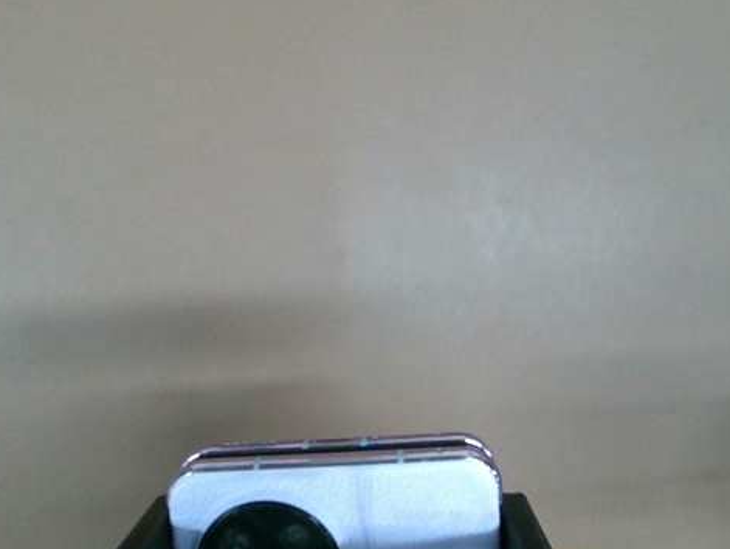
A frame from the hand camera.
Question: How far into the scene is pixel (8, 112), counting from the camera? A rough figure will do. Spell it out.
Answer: Thirty-three centimetres

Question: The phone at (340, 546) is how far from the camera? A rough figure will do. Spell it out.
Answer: Thirteen centimetres

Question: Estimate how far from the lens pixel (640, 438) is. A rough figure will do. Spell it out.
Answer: Thirty-four centimetres

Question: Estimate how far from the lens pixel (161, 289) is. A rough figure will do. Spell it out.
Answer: Thirty-three centimetres

